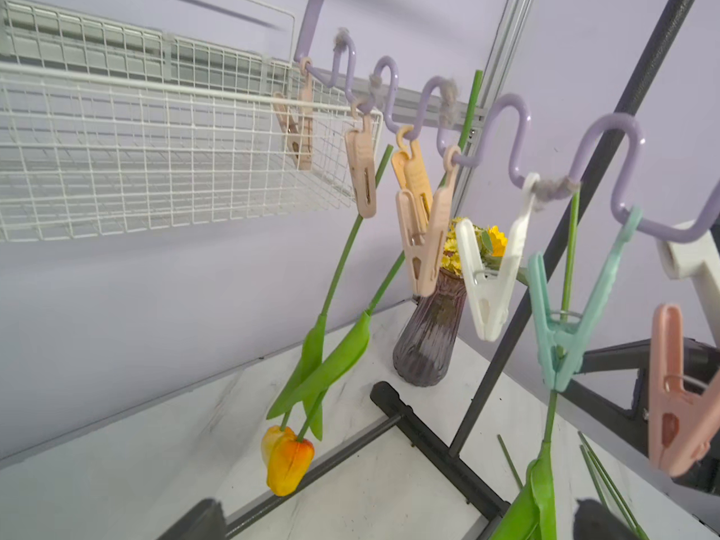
<question>Which side of the peach clothespin seen at 425,225 would I tap, left or right as seen in the image, to move it farther from the orange clothespin seen at 689,416?</question>
<answer>right</answer>
<question>Which of the peach clothespin seen at 425,225 or the orange clothespin seen at 689,416 has the larger y coordinate if y increases downward in the image?</question>
<answer>the orange clothespin</answer>
<question>If this photo were printed across a two-page spread, which page would the orange clothespin seen at 689,416 be on, left or right?</question>
<answer>right</answer>
<question>Picture a shutter sliding up over the image from the bottom. Which gets covered first: the peach clothespin seen at 425,225 or the orange clothespin seen at 689,416?</question>
<answer>the orange clothespin</answer>
